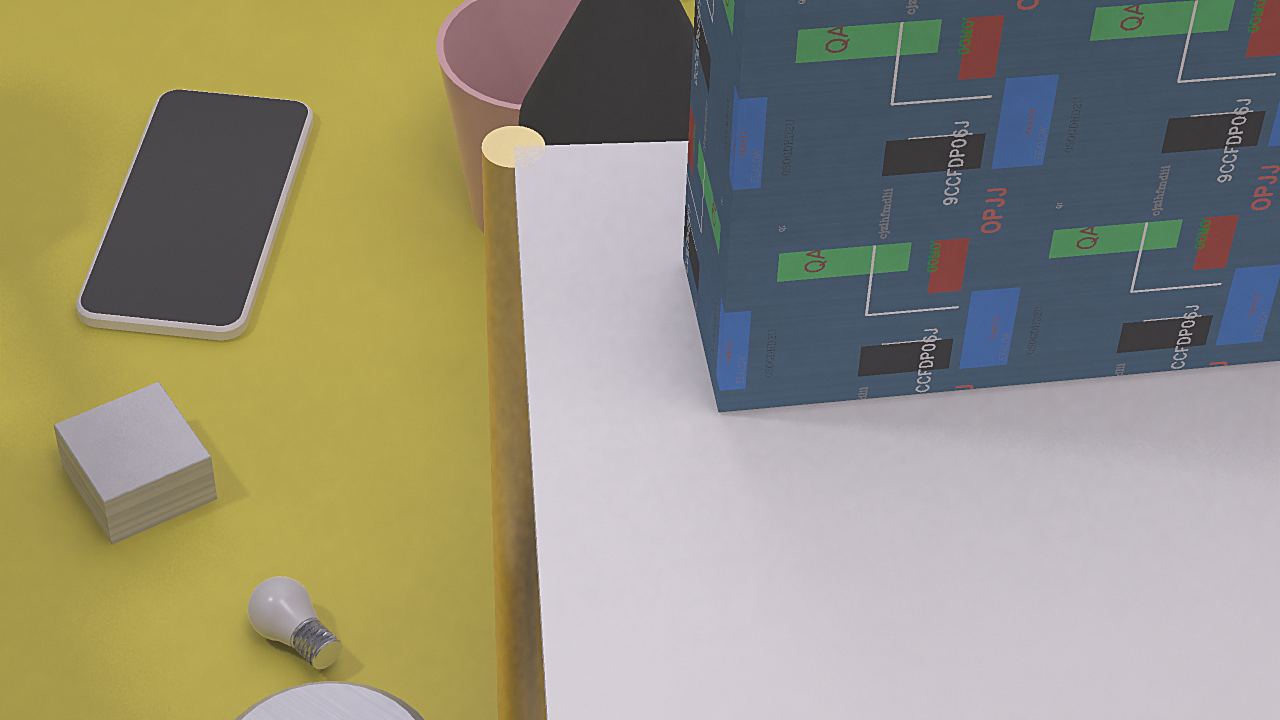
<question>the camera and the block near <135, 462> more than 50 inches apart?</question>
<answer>no</answer>
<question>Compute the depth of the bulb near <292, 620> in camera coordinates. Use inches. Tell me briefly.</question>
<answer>Its depth is about 37.0 inches.</answer>
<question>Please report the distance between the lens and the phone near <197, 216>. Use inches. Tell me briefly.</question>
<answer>It's about 43.6 inches away.</answer>
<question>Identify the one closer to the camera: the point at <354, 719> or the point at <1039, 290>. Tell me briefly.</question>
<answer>That would be the point at <1039, 290>.</answer>
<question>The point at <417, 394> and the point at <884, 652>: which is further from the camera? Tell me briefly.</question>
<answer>The point at <417, 394> is further.</answer>
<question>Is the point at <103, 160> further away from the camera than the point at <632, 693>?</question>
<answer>yes</answer>
